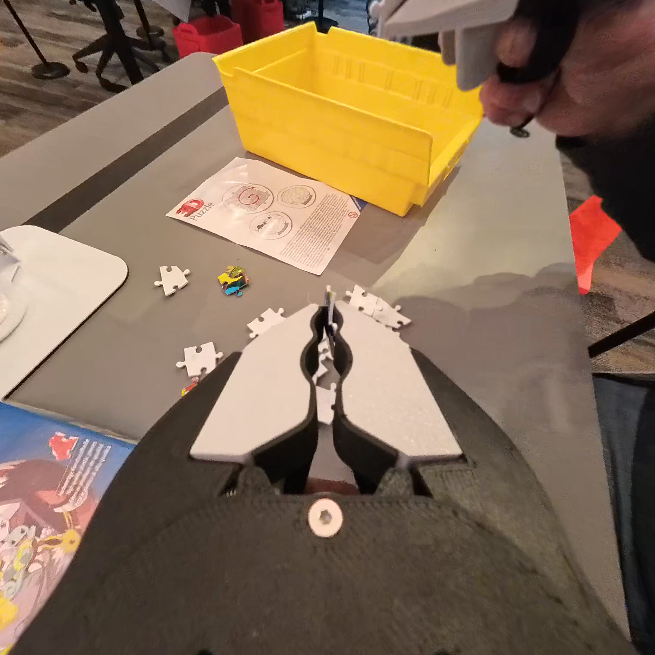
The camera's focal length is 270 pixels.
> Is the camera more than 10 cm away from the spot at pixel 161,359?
yes
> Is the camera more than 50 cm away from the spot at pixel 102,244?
no
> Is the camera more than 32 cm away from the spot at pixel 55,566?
no
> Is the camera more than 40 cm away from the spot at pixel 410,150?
no
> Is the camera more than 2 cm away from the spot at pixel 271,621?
yes
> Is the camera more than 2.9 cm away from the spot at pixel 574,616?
yes
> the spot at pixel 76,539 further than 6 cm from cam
yes
